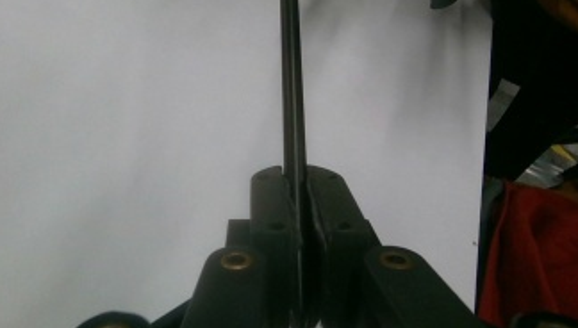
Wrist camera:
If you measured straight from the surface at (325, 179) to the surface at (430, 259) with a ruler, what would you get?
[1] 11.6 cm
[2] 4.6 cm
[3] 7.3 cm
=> 1
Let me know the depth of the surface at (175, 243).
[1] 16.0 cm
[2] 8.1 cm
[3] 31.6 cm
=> 1
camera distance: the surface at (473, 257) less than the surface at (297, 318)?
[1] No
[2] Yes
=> 1
